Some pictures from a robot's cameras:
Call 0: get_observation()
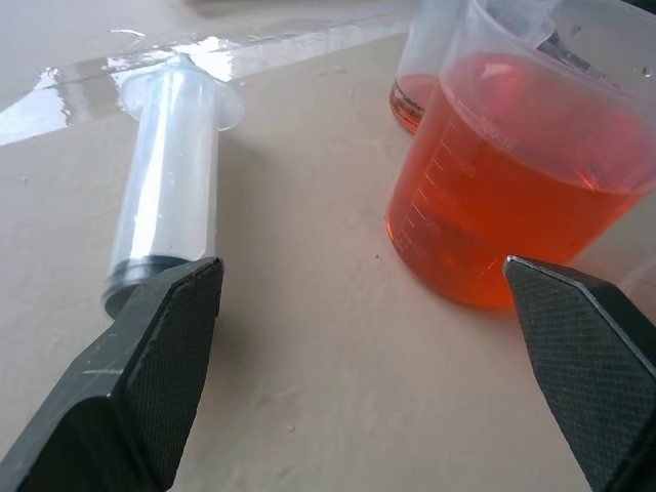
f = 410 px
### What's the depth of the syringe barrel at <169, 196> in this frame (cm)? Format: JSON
{"answer_cm": 13.7}

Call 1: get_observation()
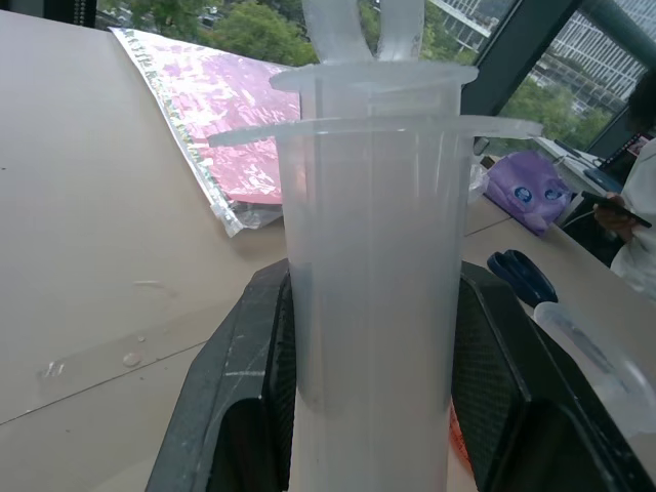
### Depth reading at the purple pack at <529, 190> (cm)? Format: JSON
{"answer_cm": 57.9}

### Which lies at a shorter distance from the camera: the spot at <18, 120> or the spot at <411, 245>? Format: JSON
{"answer": "spot at <411, 245>"}

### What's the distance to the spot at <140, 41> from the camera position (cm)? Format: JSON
{"answer_cm": 39.0}

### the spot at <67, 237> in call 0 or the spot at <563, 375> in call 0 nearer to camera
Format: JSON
{"answer": "spot at <563, 375> in call 0"}

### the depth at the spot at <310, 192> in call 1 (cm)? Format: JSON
{"answer_cm": 7.3}

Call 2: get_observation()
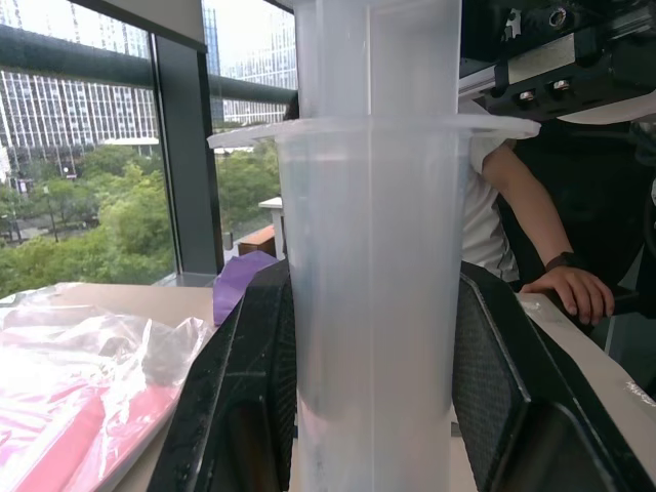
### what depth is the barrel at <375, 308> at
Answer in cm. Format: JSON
{"answer_cm": 7.4}

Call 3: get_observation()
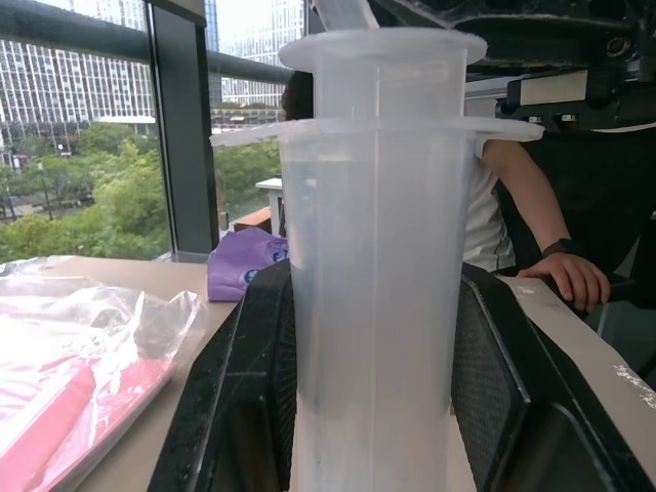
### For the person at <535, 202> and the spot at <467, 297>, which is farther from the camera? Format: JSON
{"answer": "person at <535, 202>"}

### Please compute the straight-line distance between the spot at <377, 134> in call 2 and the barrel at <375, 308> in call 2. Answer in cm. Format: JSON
{"answer_cm": 3.0}

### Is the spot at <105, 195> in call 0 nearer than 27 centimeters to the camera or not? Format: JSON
{"answer": true}

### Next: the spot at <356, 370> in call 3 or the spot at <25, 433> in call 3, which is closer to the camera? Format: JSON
{"answer": "spot at <356, 370> in call 3"}

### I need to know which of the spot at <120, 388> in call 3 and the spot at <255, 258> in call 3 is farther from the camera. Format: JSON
{"answer": "spot at <255, 258> in call 3"}

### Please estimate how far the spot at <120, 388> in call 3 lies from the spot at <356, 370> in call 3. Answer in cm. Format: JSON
{"answer_cm": 28.1}

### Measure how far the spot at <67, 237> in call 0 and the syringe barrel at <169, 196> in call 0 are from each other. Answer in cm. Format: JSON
{"answer_cm": 4.2}

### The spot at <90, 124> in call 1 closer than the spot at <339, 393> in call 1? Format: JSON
{"answer": false}

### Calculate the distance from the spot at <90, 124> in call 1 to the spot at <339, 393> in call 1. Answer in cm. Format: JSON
{"answer_cm": 31.1}

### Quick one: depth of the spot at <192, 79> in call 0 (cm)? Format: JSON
{"answer_cm": 18.1}

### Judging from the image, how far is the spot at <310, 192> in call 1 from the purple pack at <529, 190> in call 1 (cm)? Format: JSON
{"answer_cm": 58.8}

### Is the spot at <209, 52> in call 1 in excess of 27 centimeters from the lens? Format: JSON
{"answer": true}

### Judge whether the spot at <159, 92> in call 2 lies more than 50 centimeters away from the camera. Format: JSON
{"answer": true}

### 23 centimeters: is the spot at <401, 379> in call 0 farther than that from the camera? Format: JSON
{"answer": false}

